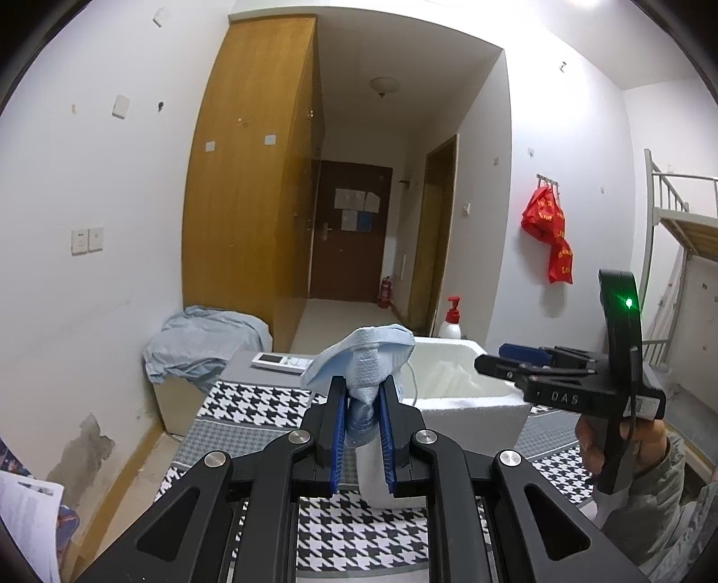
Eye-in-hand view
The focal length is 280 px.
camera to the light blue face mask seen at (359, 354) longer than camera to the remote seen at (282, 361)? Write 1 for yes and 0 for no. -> 0
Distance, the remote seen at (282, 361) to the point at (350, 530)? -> 40.2 centimetres
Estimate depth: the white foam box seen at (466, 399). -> 23.9 centimetres
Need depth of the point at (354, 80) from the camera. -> 192.9 centimetres
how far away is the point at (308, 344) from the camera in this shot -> 252.5 centimetres
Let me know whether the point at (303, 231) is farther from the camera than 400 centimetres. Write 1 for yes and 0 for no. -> 0
